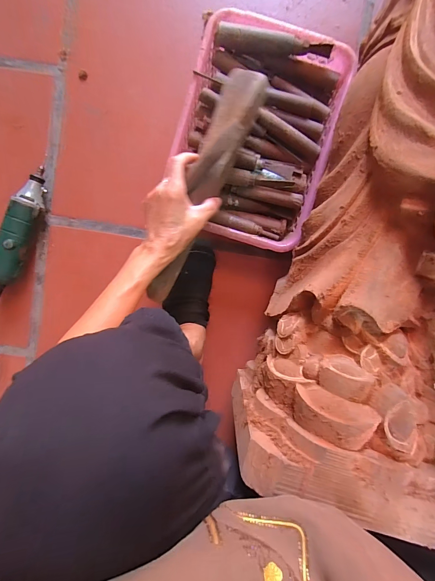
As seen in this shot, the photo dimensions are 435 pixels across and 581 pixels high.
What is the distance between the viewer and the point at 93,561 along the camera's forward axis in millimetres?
122

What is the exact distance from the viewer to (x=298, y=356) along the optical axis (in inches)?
13.40

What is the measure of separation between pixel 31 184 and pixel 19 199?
0.036 meters

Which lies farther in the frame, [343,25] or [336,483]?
[343,25]

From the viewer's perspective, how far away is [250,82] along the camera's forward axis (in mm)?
395

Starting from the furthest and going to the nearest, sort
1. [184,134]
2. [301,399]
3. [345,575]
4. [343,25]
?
[343,25], [184,134], [301,399], [345,575]

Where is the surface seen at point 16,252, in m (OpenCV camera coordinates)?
(-0.345, -0.065, 0.518)

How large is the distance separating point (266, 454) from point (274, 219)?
1.135 ft

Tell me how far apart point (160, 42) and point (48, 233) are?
0.417 m

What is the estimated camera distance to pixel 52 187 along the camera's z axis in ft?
1.805

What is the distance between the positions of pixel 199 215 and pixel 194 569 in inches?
13.73

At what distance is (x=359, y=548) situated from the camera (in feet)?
0.665

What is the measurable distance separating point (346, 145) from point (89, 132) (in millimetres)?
449

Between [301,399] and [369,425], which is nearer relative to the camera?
[369,425]

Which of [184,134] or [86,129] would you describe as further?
[86,129]

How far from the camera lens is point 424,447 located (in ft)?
0.960

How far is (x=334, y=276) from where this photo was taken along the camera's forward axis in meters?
0.323

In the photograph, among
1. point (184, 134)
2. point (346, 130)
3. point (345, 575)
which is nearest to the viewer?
point (345, 575)

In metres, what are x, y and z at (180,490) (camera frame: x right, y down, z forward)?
(-0.018, 0.098, 0.148)

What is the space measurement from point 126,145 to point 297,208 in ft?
1.133

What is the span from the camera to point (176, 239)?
38.6 cm

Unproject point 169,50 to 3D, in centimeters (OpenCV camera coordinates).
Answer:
(-9.1, -45.7, 57.3)

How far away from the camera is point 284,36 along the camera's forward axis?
0.437 m
